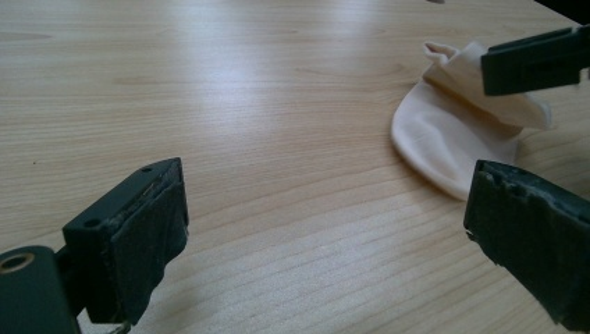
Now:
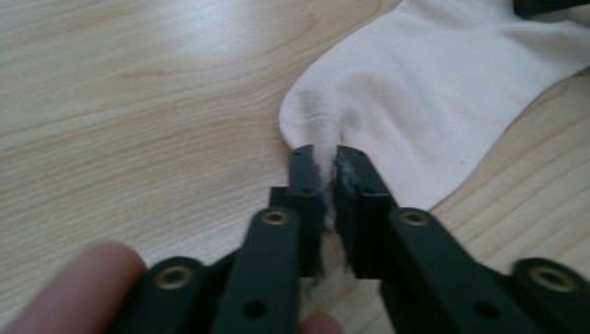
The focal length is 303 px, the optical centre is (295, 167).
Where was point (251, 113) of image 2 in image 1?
[375, 101]
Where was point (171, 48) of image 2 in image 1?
[322, 62]
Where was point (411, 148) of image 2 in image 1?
[471, 133]
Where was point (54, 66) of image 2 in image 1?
[257, 57]
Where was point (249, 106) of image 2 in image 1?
[373, 97]
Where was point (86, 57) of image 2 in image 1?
[275, 57]
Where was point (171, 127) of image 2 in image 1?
[331, 98]
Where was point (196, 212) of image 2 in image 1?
[354, 137]
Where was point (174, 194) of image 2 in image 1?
[339, 127]
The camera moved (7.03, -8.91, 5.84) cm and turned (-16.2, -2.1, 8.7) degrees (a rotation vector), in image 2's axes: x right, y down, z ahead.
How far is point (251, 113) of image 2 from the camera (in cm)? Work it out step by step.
In image 1: (375, 101)
Lens distortion: small
Corrected for the turn = (375, 101) rotated by (16.2, 2.1, -8.7) degrees = (378, -13)
Parallax in x = 378 - 251 = 127 px
Pixels from centre = 378 - 295 = 83 px
Depth = (focal length * move right - pixels from centre * move ahead) / parallax = (303 * 7.03 - 83 * 5.84) / 127 = (2130.09 - 484.72) / 127 = 1645.37 / 127 = 13.0 cm
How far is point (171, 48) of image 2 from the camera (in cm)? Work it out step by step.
In image 1: (322, 62)
Lens distortion: small
Corrected for the turn = (322, 62) rotated by (16.2, 2.1, -8.7) degrees = (312, -52)
Parallax in x = 312 - 171 = 141 px
Pixels from centre = 312 - 295 = 17 px
Depth = (focal length * move right - pixels from centre * move ahead) / parallax = (303 * 7.03 - 17 * 5.84) / 141 = (2130.09 - 99.28) / 141 = 2030.81 / 141 = 14.4 cm
